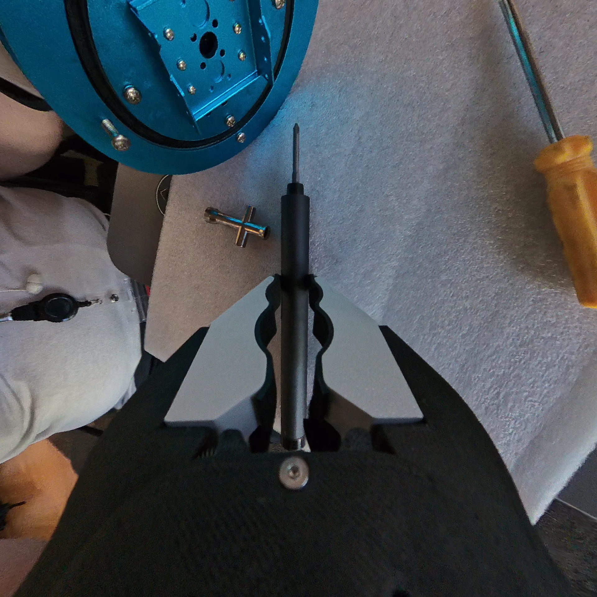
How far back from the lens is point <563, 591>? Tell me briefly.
Point <563, 591> sits 1.6 in from the camera.

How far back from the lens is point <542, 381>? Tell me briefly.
Point <542, 381> sits 4.7 in from the camera.

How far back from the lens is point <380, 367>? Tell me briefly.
Point <380, 367> sits 3.1 in from the camera.

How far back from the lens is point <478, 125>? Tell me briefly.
Point <478, 125> sits 4.6 in from the camera.

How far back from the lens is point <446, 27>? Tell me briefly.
Point <446, 27> sits 4.6 in from the camera.

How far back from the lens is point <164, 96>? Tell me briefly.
Point <164, 96> sits 4.0 in from the camera.

